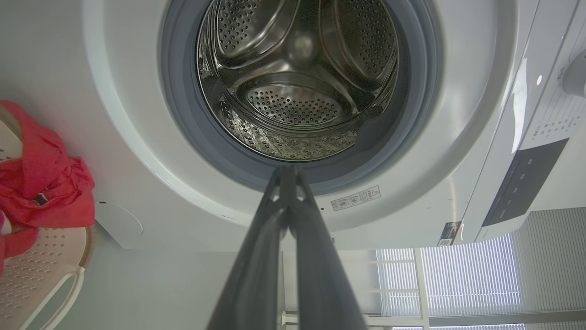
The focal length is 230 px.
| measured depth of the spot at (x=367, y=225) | 38.5cm. |
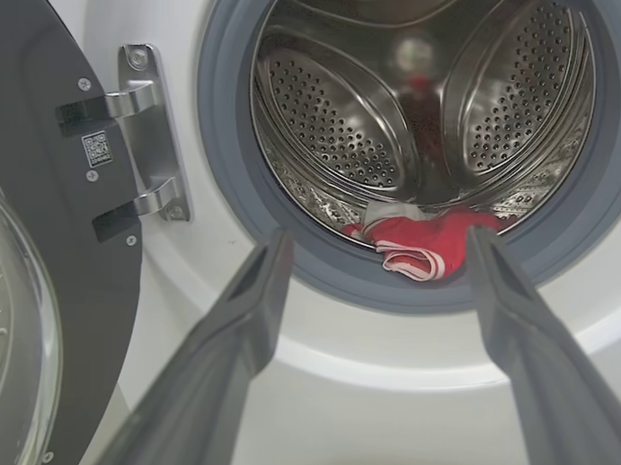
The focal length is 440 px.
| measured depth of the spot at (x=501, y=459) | 46.6cm. |
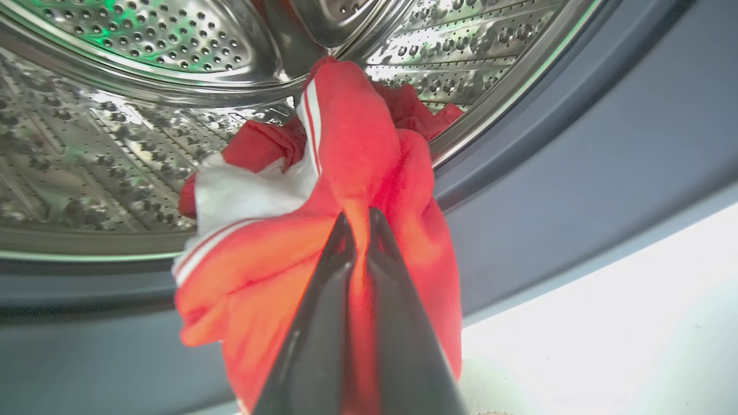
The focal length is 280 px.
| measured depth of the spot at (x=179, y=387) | 12.3cm. |
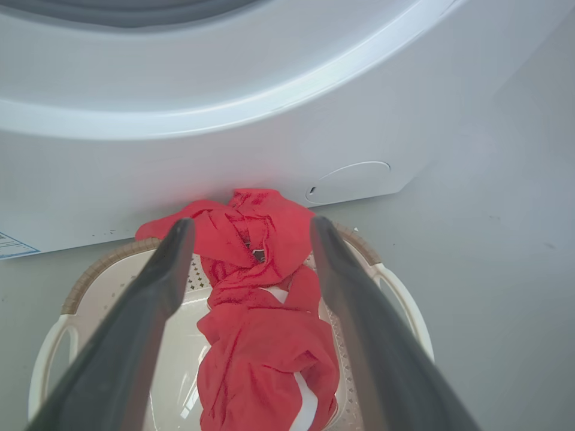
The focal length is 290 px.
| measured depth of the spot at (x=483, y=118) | 62.5cm. |
